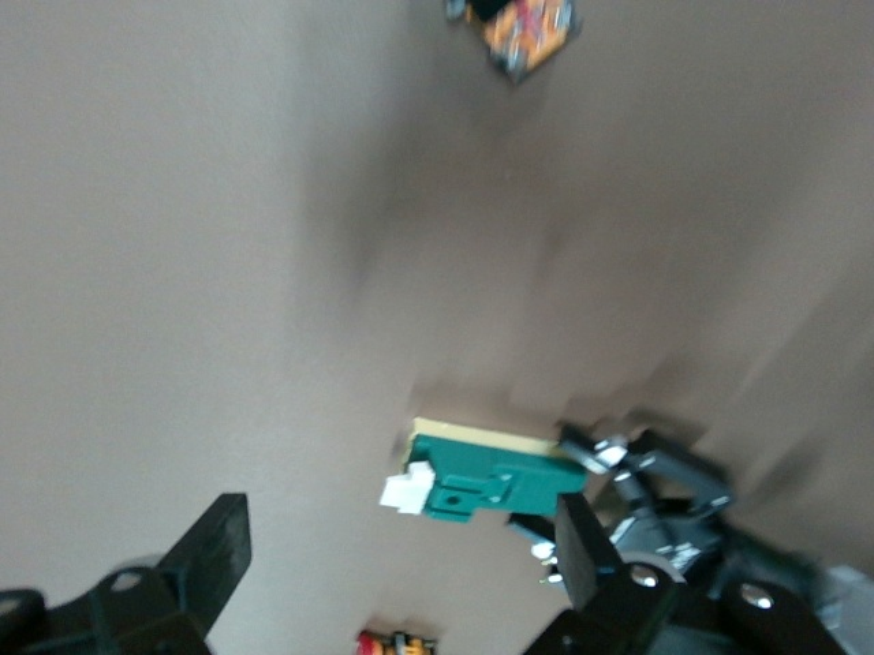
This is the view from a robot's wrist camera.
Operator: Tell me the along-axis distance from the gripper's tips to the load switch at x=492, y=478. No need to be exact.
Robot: 17 cm
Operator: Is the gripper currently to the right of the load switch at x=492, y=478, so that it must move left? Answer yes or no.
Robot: no
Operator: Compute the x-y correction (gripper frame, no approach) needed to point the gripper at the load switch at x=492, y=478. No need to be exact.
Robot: right 5 cm and down 5 cm
